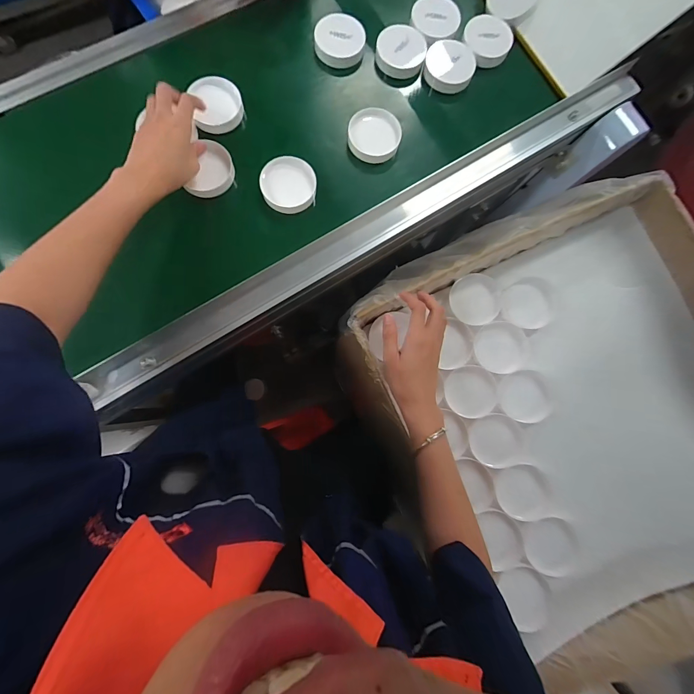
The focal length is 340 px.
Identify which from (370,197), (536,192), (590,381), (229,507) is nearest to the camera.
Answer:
(229,507)

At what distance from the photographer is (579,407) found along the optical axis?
0.61 metres

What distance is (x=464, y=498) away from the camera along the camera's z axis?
40.1cm

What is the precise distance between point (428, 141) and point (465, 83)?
0.11 m

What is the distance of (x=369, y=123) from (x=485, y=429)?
0.48 m

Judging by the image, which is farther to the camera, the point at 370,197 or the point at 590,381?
the point at 590,381

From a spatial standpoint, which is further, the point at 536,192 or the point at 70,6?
the point at 70,6

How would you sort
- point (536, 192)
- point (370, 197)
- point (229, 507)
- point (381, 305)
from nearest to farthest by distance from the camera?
1. point (229, 507)
2. point (381, 305)
3. point (370, 197)
4. point (536, 192)

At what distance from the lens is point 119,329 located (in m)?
0.46

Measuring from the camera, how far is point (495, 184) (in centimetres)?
54.7

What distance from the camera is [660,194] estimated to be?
446 millimetres

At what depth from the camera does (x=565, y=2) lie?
0.53 metres

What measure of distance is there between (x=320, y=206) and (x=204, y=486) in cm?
40.9

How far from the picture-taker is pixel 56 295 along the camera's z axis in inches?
12.88

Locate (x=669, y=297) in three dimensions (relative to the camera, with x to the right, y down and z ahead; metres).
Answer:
(0.458, -0.070, 0.477)

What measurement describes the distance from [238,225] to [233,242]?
0.084ft

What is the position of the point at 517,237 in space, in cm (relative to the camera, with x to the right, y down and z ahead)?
(22.6, -14.6, 44.5)

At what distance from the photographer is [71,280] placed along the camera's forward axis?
33.8 cm

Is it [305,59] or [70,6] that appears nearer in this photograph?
[305,59]

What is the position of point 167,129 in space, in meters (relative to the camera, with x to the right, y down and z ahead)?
(-0.218, -0.266, 0.409)

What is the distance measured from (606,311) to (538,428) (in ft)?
0.93

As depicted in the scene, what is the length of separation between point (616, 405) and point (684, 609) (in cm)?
26.5

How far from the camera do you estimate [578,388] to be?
0.61 metres
